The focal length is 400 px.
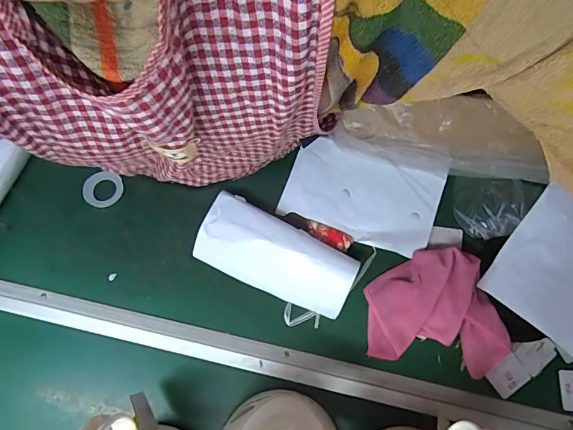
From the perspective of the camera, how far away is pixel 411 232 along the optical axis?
0.59m

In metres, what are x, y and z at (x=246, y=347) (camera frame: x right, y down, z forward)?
(-0.056, 0.185, 0.553)

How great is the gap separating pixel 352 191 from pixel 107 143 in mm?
386

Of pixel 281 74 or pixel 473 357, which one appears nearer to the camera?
pixel 281 74

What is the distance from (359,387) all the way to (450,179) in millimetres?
339

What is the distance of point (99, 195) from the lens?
62.8 cm

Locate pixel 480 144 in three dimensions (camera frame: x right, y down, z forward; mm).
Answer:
(279, -102, 569)

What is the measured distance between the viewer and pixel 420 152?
0.58 meters

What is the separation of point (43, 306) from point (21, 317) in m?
0.04

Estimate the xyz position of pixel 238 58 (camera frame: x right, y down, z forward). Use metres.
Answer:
(-0.032, -0.105, 0.266)

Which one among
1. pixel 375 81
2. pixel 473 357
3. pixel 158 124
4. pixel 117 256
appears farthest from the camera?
pixel 117 256

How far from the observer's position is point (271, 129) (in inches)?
13.75

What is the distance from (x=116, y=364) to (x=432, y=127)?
1.826ft

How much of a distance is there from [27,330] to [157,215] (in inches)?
9.52

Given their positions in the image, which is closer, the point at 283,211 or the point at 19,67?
the point at 19,67

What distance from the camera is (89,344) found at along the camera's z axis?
0.57 meters

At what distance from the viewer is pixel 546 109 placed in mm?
203

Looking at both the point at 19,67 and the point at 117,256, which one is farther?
the point at 117,256

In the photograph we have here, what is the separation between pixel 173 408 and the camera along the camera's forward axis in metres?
0.54

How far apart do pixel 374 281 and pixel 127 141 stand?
0.39m

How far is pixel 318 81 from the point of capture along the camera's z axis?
0.29m

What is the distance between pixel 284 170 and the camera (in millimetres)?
631

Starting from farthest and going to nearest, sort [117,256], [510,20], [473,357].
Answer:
[117,256] → [473,357] → [510,20]
